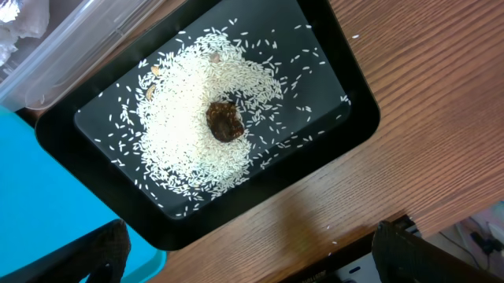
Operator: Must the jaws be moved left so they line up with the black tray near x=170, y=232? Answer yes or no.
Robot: Yes
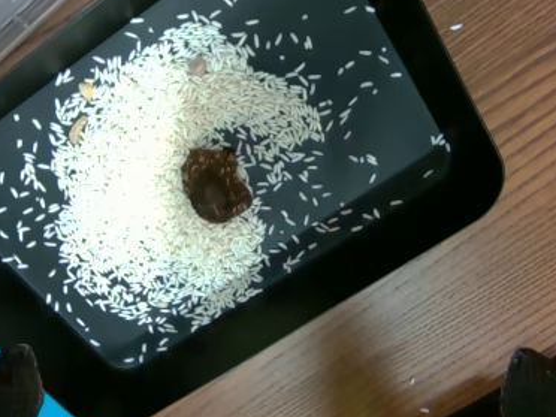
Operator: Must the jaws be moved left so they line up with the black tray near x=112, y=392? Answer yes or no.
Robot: Yes
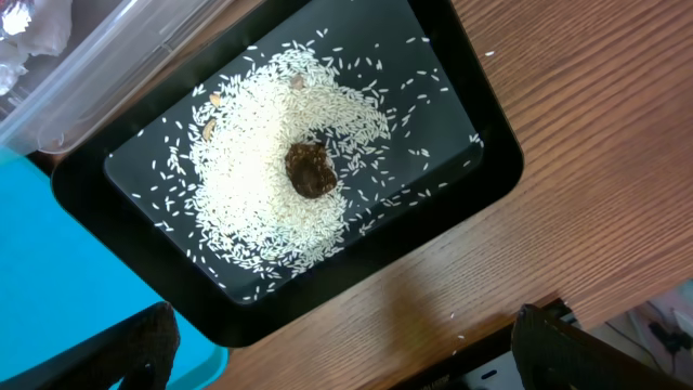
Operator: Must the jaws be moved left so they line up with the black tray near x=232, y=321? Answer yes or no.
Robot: Yes
